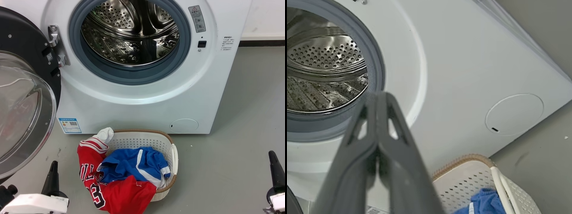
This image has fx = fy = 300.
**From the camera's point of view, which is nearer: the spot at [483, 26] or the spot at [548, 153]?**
The spot at [483, 26].

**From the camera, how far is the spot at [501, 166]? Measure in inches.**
27.9 inches.

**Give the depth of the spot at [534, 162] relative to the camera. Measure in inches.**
25.8 inches.

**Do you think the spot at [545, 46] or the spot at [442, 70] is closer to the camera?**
The spot at [442, 70].

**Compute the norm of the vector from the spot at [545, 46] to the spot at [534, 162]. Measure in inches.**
11.6 inches.

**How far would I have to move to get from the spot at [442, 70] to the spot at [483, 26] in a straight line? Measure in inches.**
3.8 inches.

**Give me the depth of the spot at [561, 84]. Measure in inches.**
23.1 inches.

